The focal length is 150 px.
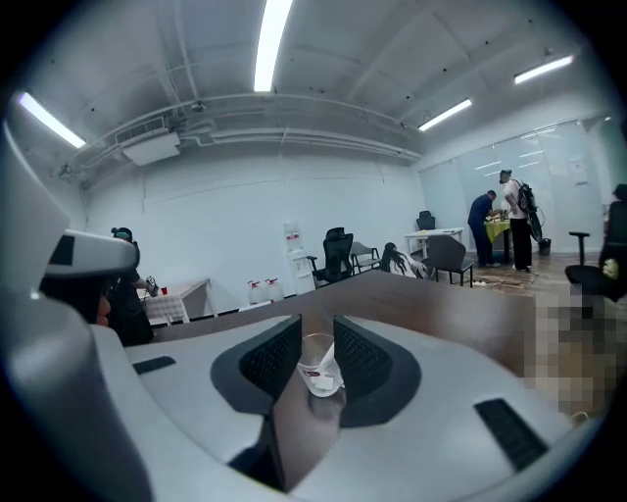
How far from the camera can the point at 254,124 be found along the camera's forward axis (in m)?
2.21

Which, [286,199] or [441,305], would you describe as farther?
[286,199]

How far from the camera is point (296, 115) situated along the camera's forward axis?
2511mm

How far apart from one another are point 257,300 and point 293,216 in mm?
1616

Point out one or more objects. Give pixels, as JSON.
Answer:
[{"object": "cup", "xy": [319, 366]}]

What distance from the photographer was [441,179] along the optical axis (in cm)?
319.7

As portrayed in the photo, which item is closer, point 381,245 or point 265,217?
point 265,217

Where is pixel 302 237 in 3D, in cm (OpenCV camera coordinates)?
(-26.1, -17.5, 279.3)

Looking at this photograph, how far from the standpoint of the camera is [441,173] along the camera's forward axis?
10.264 feet

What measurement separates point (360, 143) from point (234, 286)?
12.649 ft

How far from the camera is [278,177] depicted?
266.0 cm

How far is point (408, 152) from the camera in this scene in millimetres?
3203

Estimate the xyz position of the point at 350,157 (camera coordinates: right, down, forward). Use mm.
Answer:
(833, -2180, 3235)

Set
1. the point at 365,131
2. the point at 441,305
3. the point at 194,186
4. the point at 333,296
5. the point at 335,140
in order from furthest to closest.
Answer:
the point at 365,131, the point at 335,140, the point at 194,186, the point at 333,296, the point at 441,305

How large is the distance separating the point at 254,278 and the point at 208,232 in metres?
1.15

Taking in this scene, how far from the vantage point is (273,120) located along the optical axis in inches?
92.16

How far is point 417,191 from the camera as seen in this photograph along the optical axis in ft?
13.27

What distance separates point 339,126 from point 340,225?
236.1 cm
